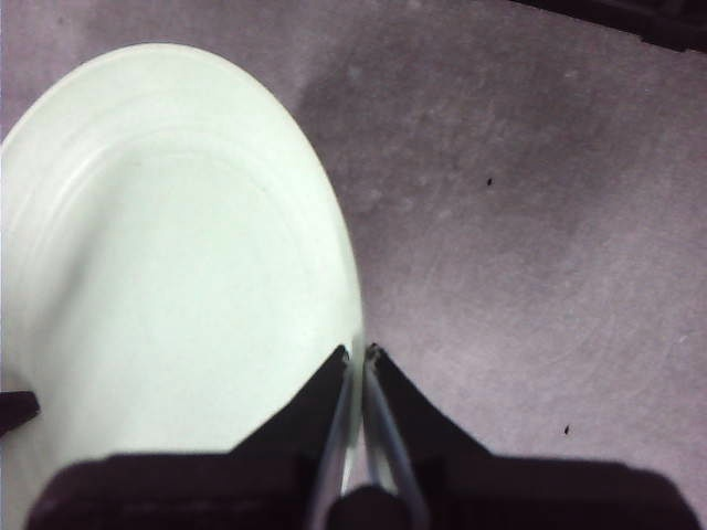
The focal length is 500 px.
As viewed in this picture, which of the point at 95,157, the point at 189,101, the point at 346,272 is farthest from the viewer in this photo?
the point at 95,157

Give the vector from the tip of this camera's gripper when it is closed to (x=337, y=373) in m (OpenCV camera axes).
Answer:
(-0.007, -0.005, -0.012)

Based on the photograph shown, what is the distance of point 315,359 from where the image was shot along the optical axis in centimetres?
14.7

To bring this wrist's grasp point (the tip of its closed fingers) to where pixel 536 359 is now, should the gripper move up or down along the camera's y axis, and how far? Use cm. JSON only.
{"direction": "down", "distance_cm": 3.3}

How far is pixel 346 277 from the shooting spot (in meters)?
0.14

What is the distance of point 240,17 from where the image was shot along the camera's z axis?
0.35 meters

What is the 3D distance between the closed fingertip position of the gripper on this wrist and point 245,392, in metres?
0.05

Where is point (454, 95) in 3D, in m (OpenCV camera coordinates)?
(0.059, -0.108, 0.319)

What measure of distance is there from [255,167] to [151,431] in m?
0.10

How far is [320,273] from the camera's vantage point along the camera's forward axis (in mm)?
146

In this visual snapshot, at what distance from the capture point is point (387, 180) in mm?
338

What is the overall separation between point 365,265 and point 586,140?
0.16 metres

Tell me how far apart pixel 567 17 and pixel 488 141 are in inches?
3.25

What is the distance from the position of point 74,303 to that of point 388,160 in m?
0.21

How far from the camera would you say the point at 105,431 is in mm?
176

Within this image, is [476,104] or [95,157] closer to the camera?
[95,157]

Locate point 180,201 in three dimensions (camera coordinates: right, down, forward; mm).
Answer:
(-62, -21, 169)

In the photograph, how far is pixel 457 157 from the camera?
1.060ft

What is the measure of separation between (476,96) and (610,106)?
0.08m

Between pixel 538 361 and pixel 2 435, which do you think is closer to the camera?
pixel 2 435

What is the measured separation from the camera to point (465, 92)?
0.32 meters

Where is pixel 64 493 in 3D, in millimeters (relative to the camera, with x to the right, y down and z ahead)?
(-31, 24, 52)

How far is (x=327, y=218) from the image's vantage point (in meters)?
0.14

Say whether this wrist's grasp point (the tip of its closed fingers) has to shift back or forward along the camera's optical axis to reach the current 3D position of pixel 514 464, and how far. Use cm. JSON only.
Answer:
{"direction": "back", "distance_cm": 6.5}

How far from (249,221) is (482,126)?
0.21m

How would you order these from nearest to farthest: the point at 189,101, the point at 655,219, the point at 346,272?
the point at 346,272 < the point at 189,101 < the point at 655,219

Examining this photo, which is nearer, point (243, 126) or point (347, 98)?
point (243, 126)
